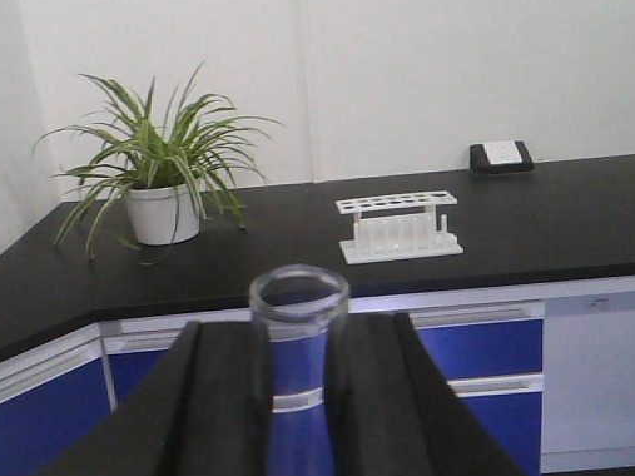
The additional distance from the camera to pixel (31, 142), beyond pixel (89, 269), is 337 millimetres.
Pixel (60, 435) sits 1050 millimetres from the camera.
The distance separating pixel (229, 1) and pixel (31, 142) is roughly 616 millimetres.
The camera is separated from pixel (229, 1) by 1561 millimetres.
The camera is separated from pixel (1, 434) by 975 millimetres.
